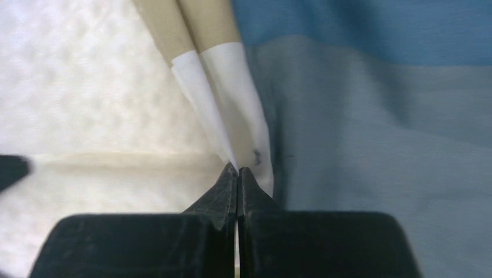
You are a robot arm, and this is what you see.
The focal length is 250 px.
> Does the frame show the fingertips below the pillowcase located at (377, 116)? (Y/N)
Y
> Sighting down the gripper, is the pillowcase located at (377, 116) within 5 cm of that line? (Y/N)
N
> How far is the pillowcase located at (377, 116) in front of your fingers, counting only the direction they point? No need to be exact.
3 cm
